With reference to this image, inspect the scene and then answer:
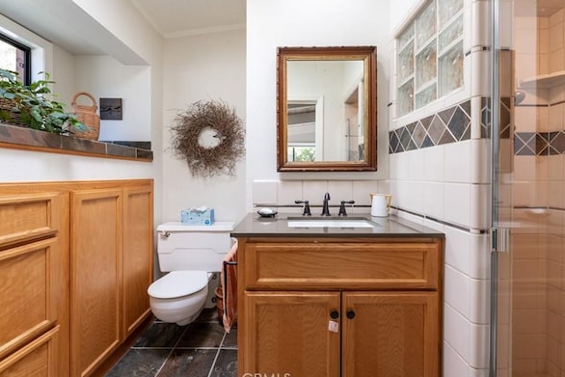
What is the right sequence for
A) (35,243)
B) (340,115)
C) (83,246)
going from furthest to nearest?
(340,115) → (83,246) → (35,243)

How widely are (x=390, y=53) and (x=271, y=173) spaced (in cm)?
101

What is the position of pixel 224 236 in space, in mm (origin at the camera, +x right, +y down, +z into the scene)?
(-421, 347, 2117)

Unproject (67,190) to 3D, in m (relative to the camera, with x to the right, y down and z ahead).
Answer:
(-1.00, 0.01, 1.36)

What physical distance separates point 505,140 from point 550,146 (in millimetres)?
137

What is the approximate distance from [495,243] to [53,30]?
111 inches

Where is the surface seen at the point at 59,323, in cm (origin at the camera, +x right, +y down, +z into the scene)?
(-99, 60, 132)

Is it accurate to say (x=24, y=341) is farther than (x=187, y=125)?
No

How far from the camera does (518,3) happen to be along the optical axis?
35.2 inches

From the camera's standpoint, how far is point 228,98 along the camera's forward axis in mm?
2361

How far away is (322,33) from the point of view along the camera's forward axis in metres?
1.76

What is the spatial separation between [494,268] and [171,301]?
1618 millimetres

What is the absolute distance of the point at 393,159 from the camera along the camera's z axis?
172 cm

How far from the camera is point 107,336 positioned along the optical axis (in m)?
1.65

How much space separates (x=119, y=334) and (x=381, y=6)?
2525 millimetres

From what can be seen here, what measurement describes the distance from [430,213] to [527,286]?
16.4 inches

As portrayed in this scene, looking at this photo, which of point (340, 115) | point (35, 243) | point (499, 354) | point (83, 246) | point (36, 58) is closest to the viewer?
point (499, 354)

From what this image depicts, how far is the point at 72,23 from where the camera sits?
5.32ft

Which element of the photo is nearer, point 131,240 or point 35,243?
point 35,243

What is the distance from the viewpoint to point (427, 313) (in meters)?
1.19

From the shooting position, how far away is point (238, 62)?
2367 mm

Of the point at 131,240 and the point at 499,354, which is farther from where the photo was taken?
the point at 131,240

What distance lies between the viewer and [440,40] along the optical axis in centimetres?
120
